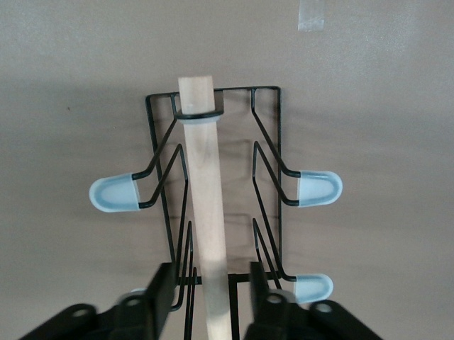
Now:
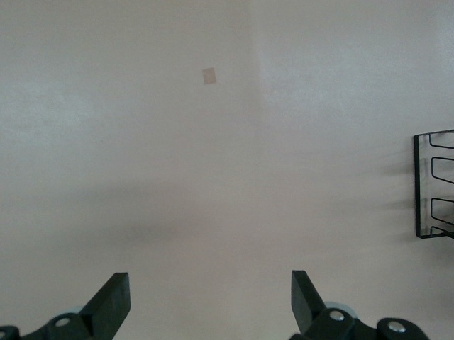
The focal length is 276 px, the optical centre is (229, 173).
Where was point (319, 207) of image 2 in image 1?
[424, 281]
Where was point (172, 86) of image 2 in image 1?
[230, 19]
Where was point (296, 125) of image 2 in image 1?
[442, 145]
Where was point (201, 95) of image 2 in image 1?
[284, 53]
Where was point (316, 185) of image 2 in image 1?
[433, 249]
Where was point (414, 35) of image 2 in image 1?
out of view
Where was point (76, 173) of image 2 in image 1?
[13, 161]
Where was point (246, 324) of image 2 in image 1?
out of view
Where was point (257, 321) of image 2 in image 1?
out of view
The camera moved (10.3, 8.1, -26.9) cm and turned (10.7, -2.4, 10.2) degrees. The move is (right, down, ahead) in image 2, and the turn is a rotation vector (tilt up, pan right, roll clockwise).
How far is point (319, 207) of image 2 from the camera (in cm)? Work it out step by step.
In image 1: (424, 281)
Lens distortion: small
Corrected for the turn = (424, 281) rotated by (-10.7, 2.4, -10.2) degrees = (483, 307)
Disparity in x = 483 - 319 = 164 px
Pixels from centre = 483 - 229 = 254 px
Depth = (focal length * move right - pixels from centre * move ahead) / disparity = (276 * 10.3 - 254 * (-26.9)) / 164 = (2842.8 - (-6832.6)) / 164 = 9675.4 / 164 = 59.0 cm
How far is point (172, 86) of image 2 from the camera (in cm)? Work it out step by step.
In image 1: (230, 19)
Lens distortion: small
Corrected for the turn = (230, 19) rotated by (-10.7, 2.4, -10.2) degrees = (220, 82)
Disparity in x = 220 - 172 = 48 px
Pixels from centre = 220 - 229 = -9 px
Depth = (focal length * move right - pixels from centre * move ahead) / disparity = (276 * 10.3 - (-9) * (-26.9)) / 48 = (2842.8 - 242.1) / 48 = 2600.7 / 48 = 54.2 cm
